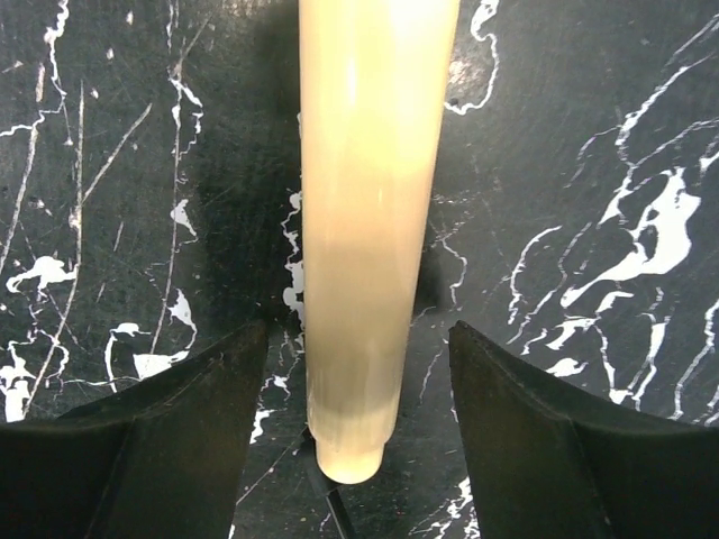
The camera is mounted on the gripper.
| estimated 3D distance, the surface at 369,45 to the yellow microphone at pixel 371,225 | 1.6 inches |
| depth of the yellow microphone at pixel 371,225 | 4.2 inches |
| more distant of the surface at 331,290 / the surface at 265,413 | the surface at 265,413 |
